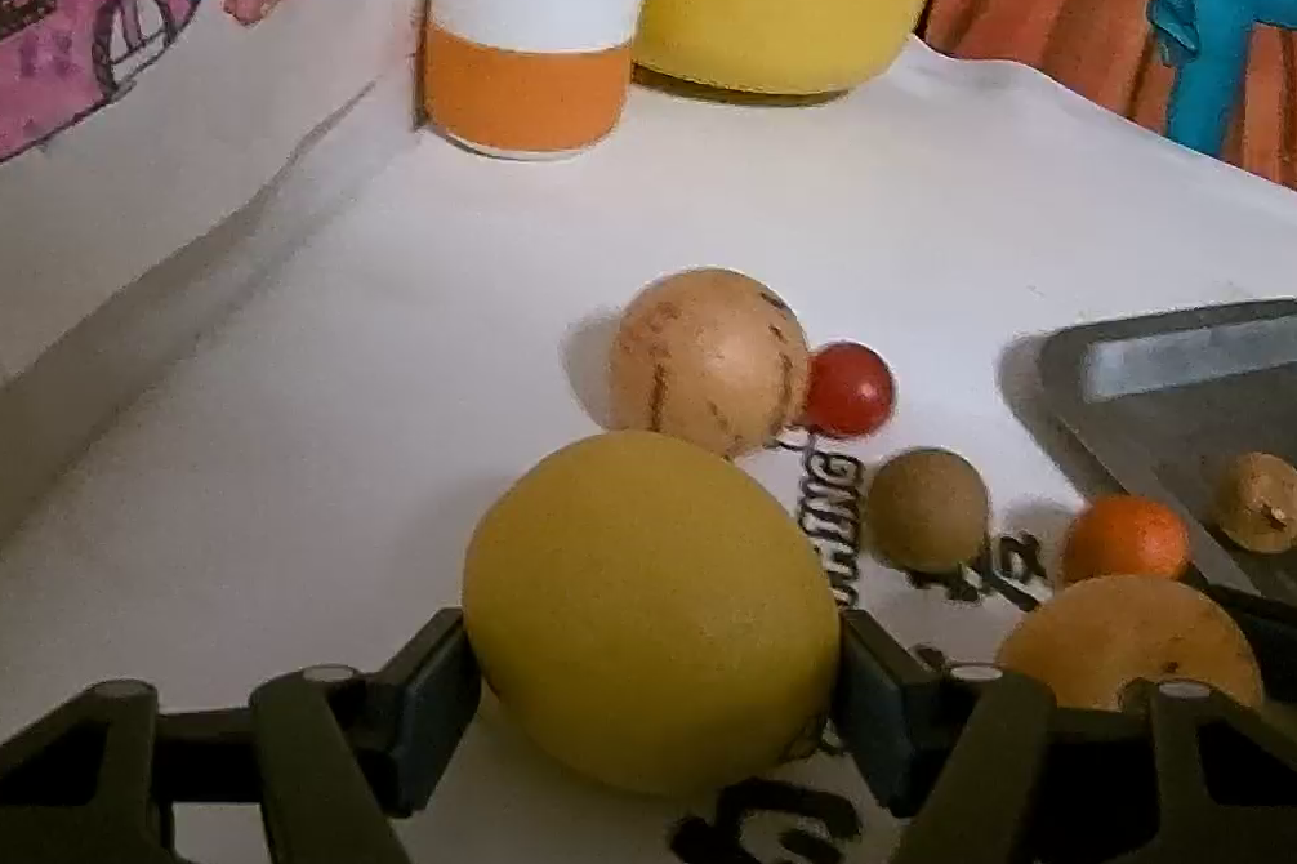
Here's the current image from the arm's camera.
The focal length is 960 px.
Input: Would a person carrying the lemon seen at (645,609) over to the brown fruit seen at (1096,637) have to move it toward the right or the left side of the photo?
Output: right
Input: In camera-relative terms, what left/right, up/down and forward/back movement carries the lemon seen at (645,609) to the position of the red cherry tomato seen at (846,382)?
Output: right: 4.9 centimetres, up: 3.2 centimetres, forward: 10.8 centimetres
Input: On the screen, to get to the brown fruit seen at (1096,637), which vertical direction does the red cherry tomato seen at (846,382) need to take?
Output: down
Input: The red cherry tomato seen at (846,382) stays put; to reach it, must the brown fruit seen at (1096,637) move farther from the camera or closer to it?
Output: farther
